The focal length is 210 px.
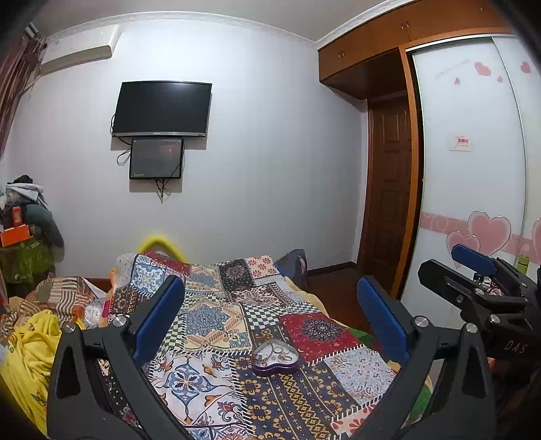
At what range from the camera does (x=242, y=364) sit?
1.225 feet

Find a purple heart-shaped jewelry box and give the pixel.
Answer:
(276, 359)

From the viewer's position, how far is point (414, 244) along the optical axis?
42.71 inches

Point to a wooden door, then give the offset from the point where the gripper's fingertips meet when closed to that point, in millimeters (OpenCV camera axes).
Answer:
(388, 189), offset (1199, -330, 1740)

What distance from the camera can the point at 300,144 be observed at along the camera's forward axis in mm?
1803

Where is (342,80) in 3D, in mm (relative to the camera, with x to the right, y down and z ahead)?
(704, -1368, 1650)

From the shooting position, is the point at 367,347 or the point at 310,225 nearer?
the point at 367,347

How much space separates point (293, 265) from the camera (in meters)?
1.69

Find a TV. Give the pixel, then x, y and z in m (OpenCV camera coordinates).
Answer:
[162,108], at (-0.781, -0.789, 1.197)

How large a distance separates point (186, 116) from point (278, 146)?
809 mm

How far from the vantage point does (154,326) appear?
0.07 meters

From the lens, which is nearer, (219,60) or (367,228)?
(219,60)

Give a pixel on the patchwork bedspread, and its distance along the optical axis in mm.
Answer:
(210,318), 507 mm

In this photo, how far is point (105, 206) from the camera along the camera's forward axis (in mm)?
1193

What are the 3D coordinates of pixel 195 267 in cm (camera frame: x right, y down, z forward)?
(-36.9, 23.7, 94.7)

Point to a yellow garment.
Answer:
(30, 352)

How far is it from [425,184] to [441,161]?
0.596 ft

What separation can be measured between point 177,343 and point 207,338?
0.255 feet

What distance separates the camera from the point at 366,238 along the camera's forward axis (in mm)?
2173

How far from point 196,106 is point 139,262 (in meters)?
1.17

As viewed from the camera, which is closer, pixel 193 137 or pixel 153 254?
pixel 153 254

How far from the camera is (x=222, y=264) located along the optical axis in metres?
1.05
